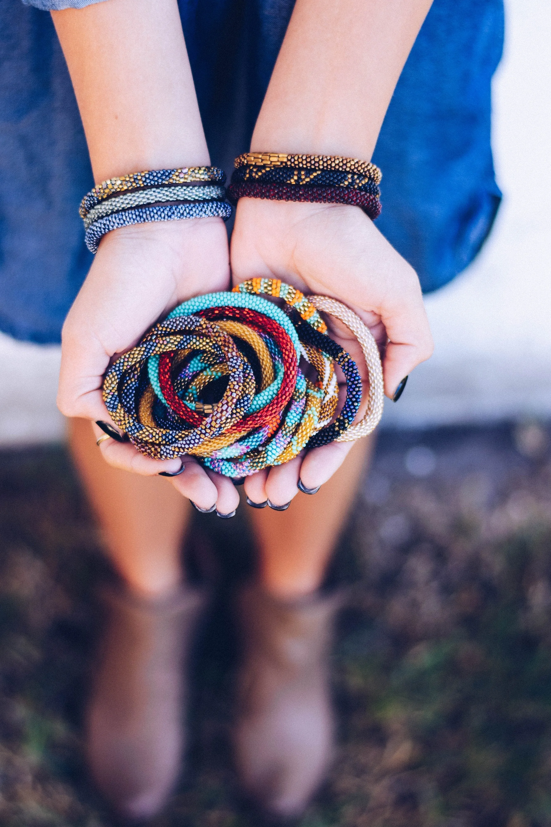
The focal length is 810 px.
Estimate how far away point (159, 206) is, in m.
0.35
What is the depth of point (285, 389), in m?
0.36
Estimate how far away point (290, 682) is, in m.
0.52
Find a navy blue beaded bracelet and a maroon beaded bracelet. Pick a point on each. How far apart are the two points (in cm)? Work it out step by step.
Navy blue beaded bracelet: at (154, 216), depth ≈ 34.8 cm
Maroon beaded bracelet: at (305, 194), depth ≈ 35.3 cm
Gap across the image ≈ 6.6 cm
Depth gap = 35.3 - 34.8 = 0.5 cm
Straight-line distance = sqrt(gap across the image^2 + depth gap^2) = sqrt(6.6^2 + 0.5^2) = 6.6 cm
